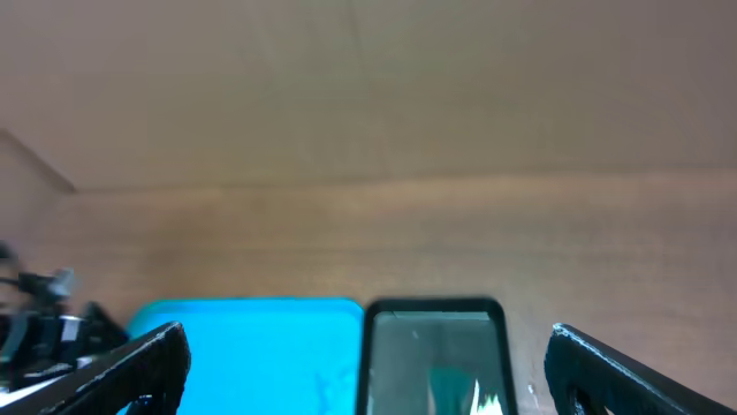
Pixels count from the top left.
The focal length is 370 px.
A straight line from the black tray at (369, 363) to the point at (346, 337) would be 5.3 cm long.
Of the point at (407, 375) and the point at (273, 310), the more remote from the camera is the point at (273, 310).
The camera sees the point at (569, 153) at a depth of 62.5 cm.
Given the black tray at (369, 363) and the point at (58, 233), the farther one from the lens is the point at (58, 233).
